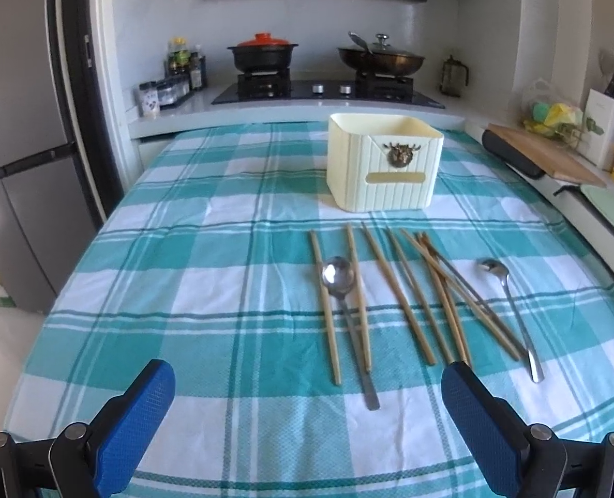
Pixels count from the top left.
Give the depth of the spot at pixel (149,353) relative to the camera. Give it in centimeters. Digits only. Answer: 27.7
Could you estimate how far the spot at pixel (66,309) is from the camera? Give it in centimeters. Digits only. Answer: 31.4
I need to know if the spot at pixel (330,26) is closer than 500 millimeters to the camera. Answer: No.
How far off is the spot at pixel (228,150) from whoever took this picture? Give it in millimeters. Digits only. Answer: 699
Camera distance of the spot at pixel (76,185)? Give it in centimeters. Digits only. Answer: 82.7
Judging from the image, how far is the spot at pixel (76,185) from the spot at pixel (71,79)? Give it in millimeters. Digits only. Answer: 353
